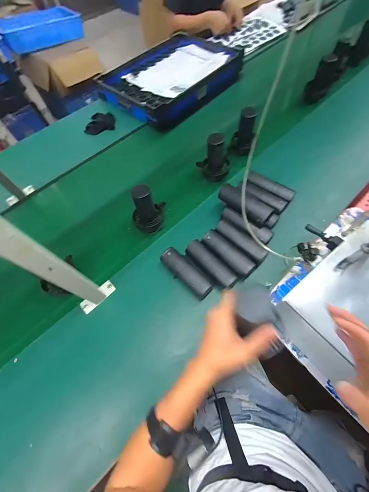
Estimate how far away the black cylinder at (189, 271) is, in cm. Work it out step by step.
Edges: (164, 251), (207, 295)
Physical size ≈ 17.1 cm
Apparent size = sqrt((207 - 164)^2 + (295 - 251)^2) = 62 px
Focal length ≈ 220 px
Depth = focal length * physical size / apparent size = 220 * 17.1 / 62 = 60.7 cm
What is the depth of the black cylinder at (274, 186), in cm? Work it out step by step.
Edges: (248, 175), (293, 197)
Physical size ≈ 16.4 cm
Apparent size = sqrt((293 - 248)^2 + (197 - 175)^2) = 50 px
Depth = focal length * physical size / apparent size = 220 * 16.4 / 50 = 72.2 cm
